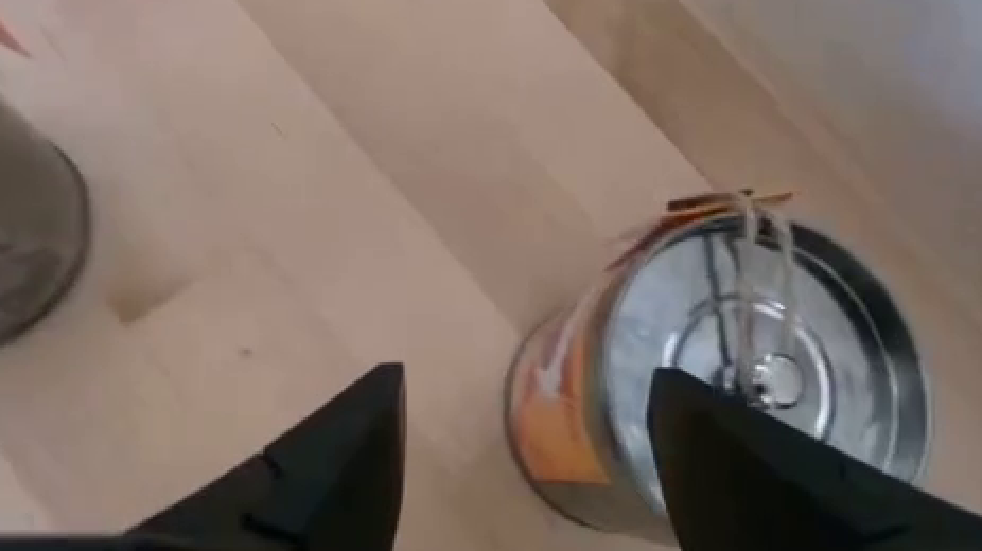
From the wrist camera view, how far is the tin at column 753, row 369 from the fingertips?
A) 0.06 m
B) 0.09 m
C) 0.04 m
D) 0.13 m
A) 0.06 m

